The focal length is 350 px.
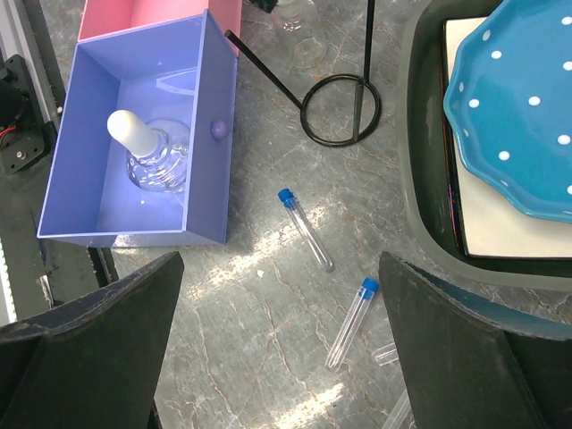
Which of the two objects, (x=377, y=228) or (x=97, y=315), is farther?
(x=377, y=228)

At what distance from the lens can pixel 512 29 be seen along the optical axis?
271 mm

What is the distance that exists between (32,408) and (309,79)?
370 millimetres

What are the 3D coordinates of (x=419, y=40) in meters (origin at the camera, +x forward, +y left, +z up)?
(0.294, -0.115, 0.148)

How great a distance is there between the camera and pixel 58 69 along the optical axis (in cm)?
50.9

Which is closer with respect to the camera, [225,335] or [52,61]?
[225,335]

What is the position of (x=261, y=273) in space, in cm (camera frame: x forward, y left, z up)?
(33.8, 2.2, -5.6)

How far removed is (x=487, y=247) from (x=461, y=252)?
1.8cm

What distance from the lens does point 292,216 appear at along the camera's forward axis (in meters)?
0.34

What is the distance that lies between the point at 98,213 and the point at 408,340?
39.1cm

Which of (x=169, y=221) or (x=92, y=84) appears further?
(x=92, y=84)

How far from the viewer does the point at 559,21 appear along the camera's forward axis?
26.2 cm

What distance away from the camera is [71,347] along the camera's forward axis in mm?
72

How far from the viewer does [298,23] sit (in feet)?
1.11

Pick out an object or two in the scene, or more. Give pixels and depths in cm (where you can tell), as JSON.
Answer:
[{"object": "white-capped clear bottle", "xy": [147, 152]}, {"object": "purple tray", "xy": [215, 80], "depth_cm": 35.5}]

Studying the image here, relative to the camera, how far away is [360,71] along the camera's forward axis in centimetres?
36.2

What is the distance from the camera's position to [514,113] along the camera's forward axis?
0.26m

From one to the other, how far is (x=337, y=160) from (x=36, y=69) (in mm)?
486
